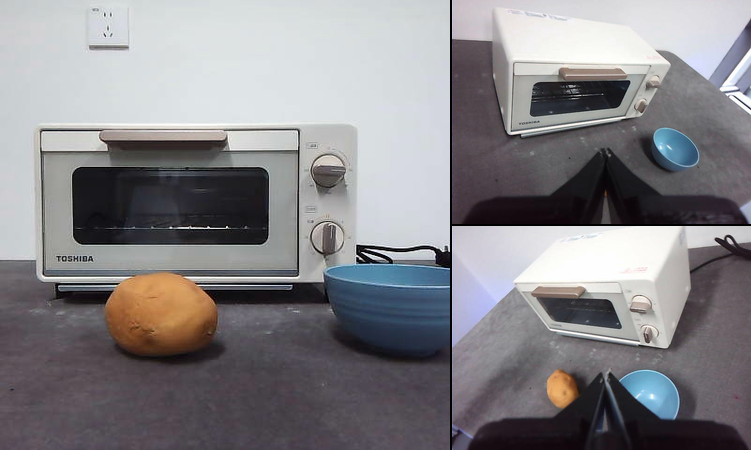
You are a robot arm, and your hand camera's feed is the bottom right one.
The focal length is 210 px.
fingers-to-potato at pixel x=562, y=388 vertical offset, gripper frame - down: 18.3 cm
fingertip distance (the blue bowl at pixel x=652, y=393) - 30.3 cm
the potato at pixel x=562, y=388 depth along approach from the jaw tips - 25.2 cm
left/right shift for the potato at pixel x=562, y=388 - left: 8.8 cm
